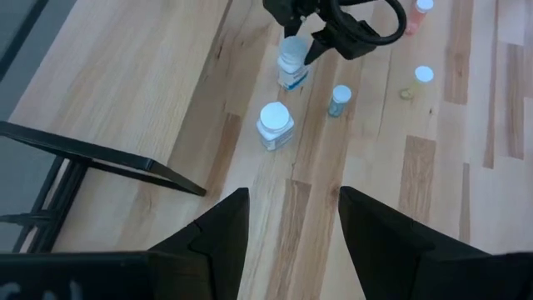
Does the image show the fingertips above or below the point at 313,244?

The fingertips appear above the point at 313,244 in the image.

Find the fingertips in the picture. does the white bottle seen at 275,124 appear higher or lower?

In the picture, the white bottle seen at 275,124 appears higher than the fingertips.

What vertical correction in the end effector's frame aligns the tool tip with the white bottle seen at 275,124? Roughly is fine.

The gripper should go 3 cm down.

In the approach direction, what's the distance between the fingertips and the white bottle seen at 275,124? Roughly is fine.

25 cm in the pointing direction.

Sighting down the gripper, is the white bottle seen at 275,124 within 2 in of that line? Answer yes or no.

yes

